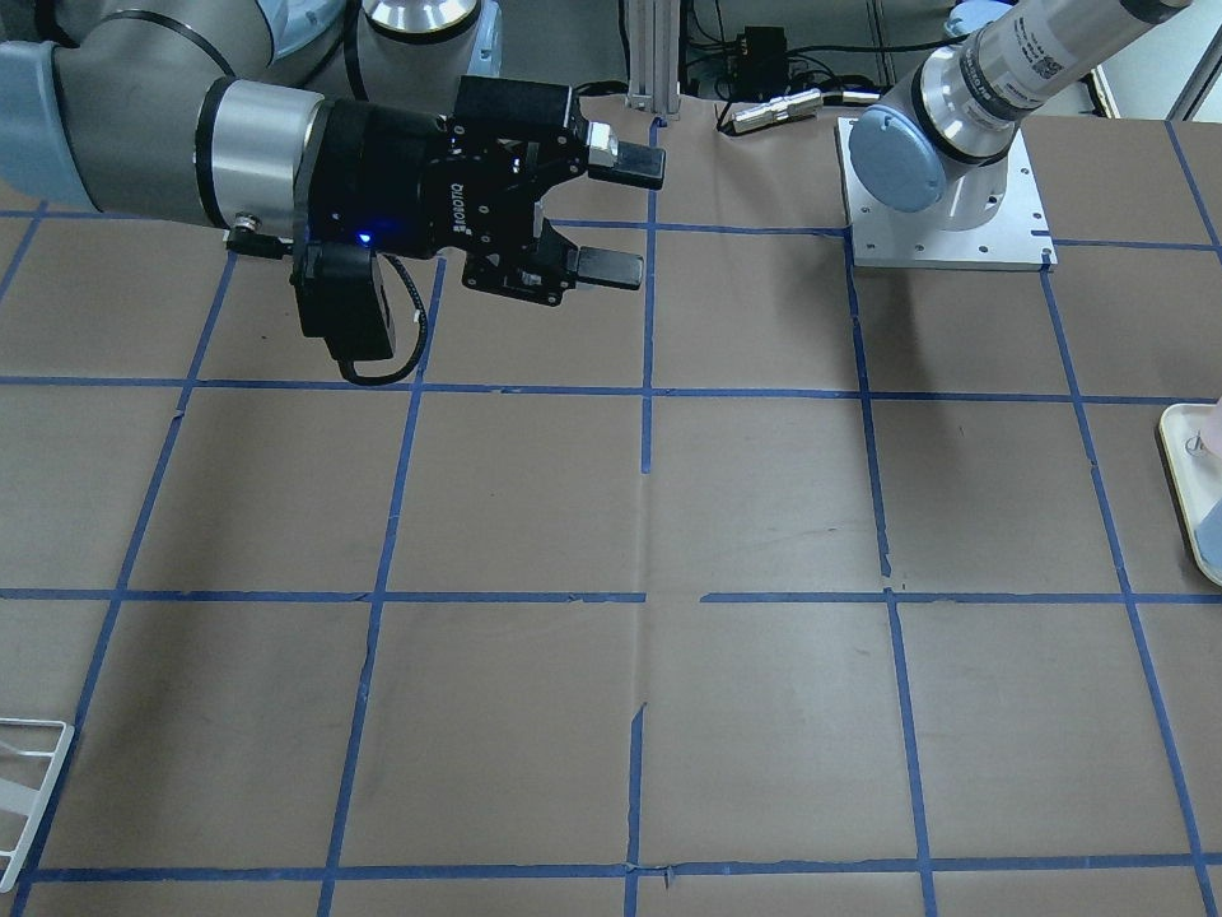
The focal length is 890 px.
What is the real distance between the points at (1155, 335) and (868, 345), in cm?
34.1
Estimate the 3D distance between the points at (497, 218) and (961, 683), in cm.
60.0
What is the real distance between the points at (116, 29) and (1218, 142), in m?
1.281
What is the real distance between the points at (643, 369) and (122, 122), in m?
0.602
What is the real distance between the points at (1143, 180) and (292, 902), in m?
1.242
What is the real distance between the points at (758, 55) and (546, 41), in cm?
55.0
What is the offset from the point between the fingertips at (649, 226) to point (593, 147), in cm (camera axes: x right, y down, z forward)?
-2.3, -2.3, -5.8
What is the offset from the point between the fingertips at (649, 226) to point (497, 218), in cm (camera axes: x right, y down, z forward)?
-7.8, 0.4, -3.1
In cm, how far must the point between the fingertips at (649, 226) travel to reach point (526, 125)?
9.9
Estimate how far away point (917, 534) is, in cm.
90.1
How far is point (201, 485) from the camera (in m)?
0.893
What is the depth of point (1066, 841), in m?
0.763
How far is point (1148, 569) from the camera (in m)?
0.894
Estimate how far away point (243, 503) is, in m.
0.880
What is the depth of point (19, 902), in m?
0.697
